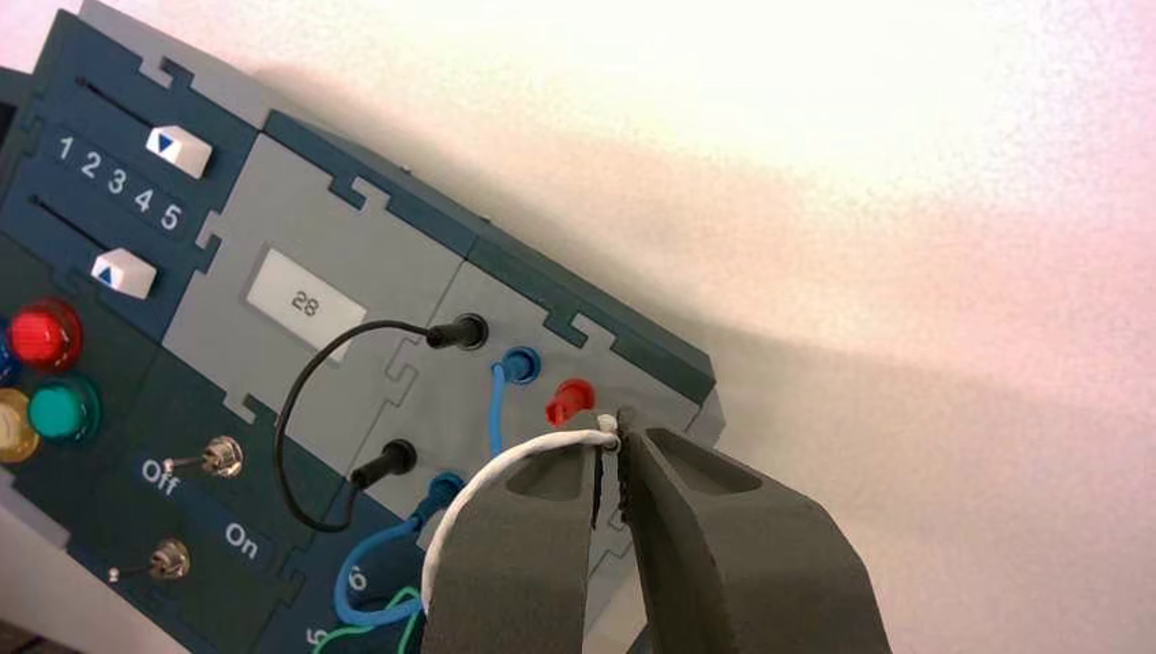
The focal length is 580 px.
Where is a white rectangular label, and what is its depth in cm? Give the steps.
Pixel: (295, 299)
Edges: (287, 327), (319, 280)
Size in pixels = sqrt((319 - 287)^2 + (327 - 280)^2) = 57 px
True size ≈ 2.3 cm
Depth = focal length * true size / size in pixels = 580 * 2.3 / 57 = 23.4 cm
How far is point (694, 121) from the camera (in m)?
0.282
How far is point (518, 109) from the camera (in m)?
0.297
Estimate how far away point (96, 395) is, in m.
0.247
